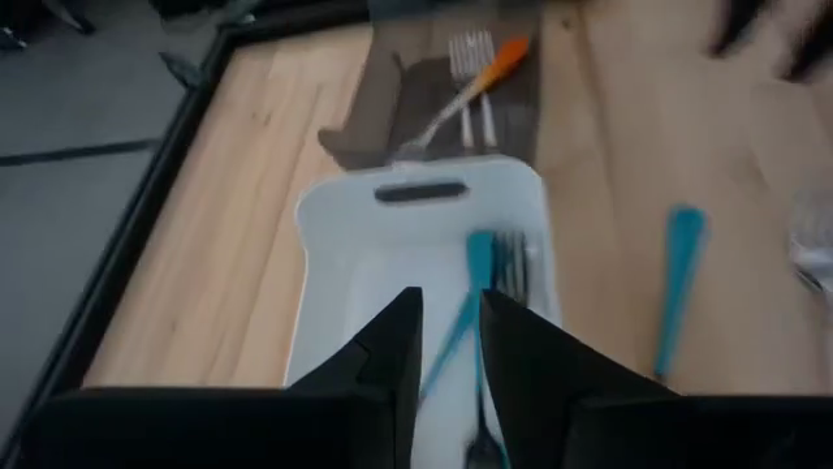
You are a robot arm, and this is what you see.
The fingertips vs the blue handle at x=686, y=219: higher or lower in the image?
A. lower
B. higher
A. lower
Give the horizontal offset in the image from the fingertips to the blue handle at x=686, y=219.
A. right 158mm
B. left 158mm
A. right 158mm
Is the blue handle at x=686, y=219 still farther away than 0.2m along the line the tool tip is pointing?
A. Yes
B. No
B. No
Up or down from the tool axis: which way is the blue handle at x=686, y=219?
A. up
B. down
B. down
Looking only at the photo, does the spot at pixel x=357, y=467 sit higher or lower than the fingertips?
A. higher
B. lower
B. lower
